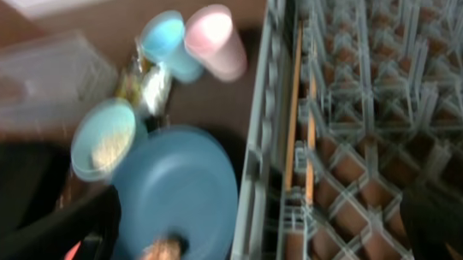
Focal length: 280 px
Input: Is the pale pink cup positioned less than 0.8 m from the arm's fingertips?
Output: yes
